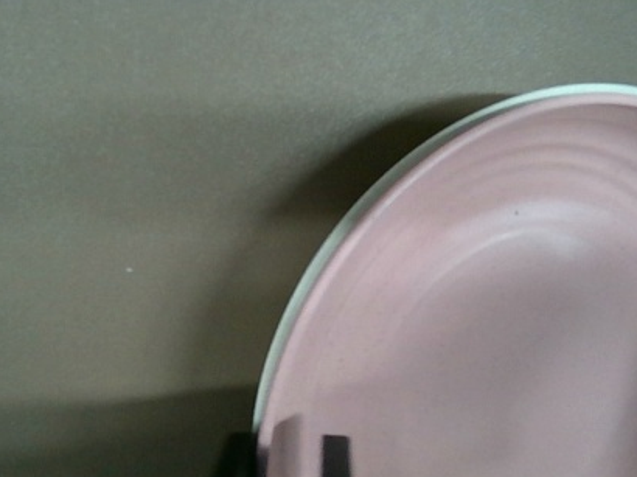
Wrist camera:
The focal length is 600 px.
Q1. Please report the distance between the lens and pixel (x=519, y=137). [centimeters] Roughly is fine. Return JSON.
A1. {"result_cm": 16}

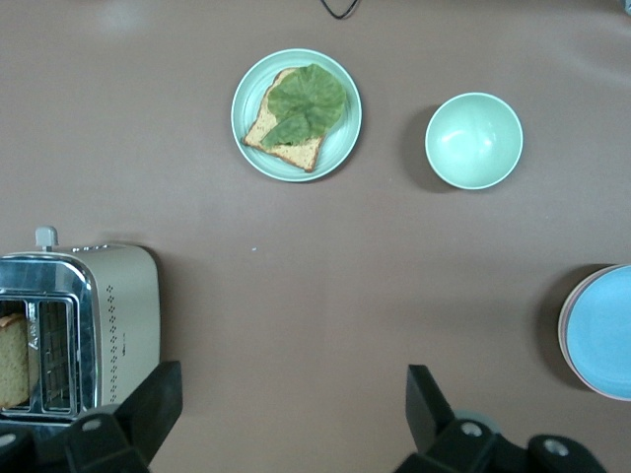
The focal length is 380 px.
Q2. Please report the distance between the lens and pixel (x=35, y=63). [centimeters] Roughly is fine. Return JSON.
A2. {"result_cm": 63}

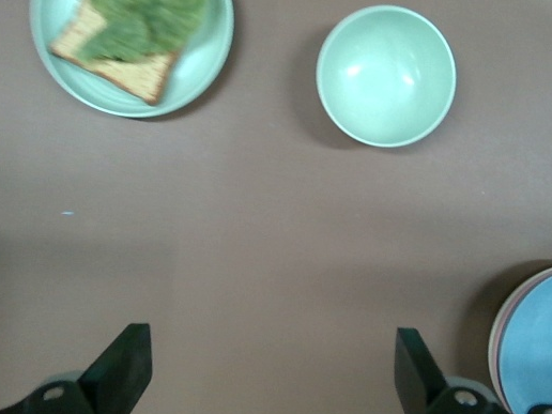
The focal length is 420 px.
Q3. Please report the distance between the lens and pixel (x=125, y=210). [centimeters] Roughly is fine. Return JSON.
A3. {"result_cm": 46}

